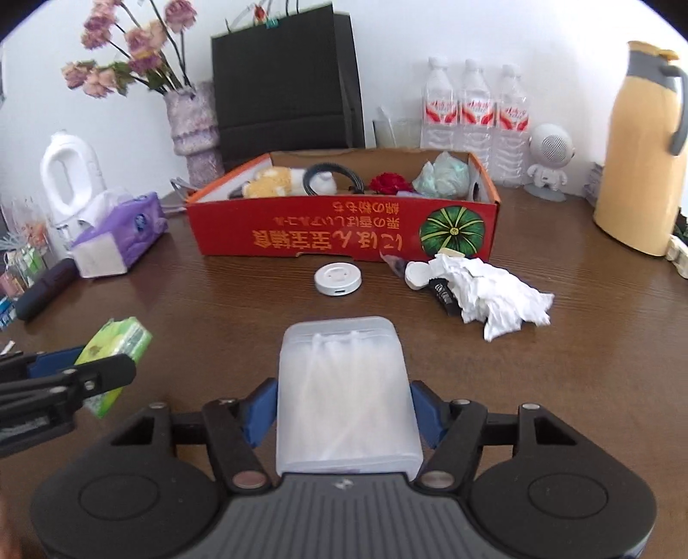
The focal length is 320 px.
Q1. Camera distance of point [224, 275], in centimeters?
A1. About 32.0 centimeters from the camera.

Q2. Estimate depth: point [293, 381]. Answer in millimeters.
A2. The depth is 122 millimeters.

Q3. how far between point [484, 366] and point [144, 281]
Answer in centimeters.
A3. roughly 37.1 centimeters

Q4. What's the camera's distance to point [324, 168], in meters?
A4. It's about 0.425 meters away.

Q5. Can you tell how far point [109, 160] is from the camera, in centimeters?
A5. Somewhere near 73.1 centimeters.

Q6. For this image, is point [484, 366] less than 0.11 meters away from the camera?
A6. Nope.

